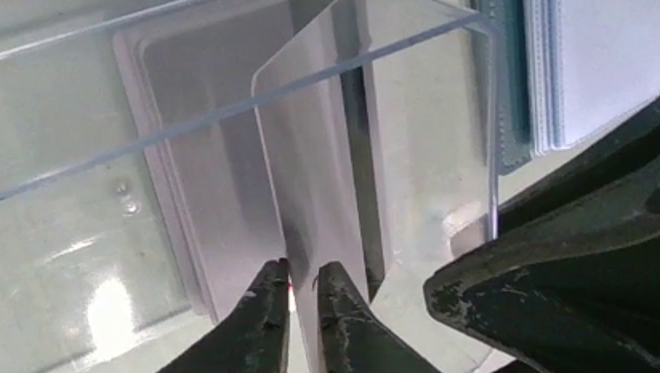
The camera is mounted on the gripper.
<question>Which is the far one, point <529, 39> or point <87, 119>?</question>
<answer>Point <529, 39> is farther.</answer>
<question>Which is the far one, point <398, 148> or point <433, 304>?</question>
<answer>Point <398, 148> is farther.</answer>
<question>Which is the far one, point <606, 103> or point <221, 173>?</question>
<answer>Point <606, 103> is farther.</answer>
